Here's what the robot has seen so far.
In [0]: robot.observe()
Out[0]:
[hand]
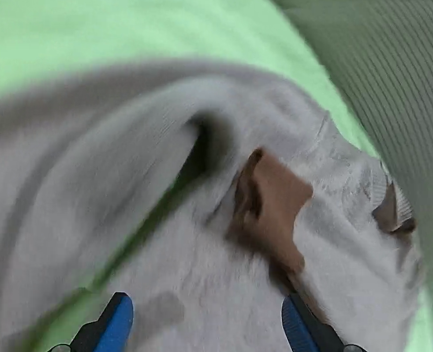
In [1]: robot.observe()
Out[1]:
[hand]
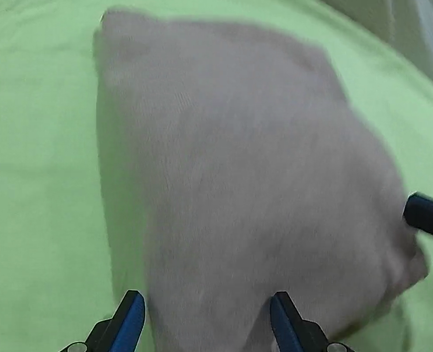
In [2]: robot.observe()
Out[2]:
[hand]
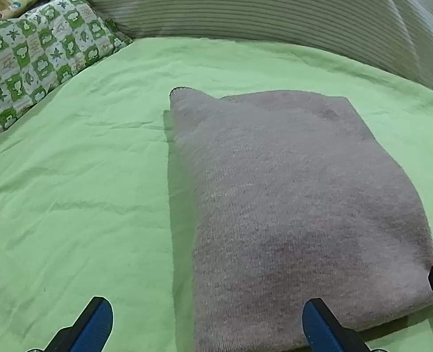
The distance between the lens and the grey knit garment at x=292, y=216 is 7.1 in.
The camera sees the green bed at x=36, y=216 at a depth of 9.9 in.
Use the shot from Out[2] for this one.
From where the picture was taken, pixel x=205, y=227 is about 7.5 in away.
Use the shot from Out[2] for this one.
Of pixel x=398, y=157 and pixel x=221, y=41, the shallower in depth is pixel x=398, y=157.
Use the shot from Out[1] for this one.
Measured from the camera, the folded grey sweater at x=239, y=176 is 5.6 in away.
